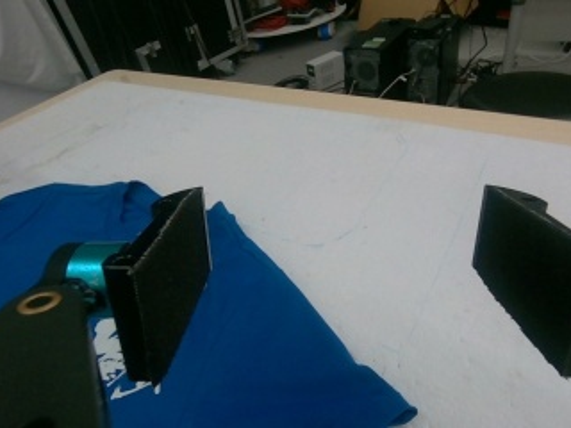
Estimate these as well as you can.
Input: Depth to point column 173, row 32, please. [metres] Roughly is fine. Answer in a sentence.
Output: Looking through the camera, point column 173, row 32 is about 2.06 meters away.
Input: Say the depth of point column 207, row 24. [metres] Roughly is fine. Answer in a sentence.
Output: Point column 207, row 24 lies at roughly 2.27 meters from the camera.
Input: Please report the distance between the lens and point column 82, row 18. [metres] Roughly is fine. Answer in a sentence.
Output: The z-distance from the camera to point column 82, row 18 is 1.78 meters.
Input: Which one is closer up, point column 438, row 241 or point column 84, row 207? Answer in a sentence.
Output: Looking at point column 438, row 241 and point column 84, row 207, the camera sits closer to point column 438, row 241.
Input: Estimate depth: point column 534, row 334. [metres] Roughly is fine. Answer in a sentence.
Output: The camera sees point column 534, row 334 at a depth of 0.08 meters.
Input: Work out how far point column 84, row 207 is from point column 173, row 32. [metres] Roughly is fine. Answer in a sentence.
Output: Taking depth into account, point column 84, row 207 and point column 173, row 32 are 1.96 meters apart.
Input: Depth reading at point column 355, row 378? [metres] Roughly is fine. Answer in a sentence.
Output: The range from the camera to point column 355, row 378 is 0.20 meters.
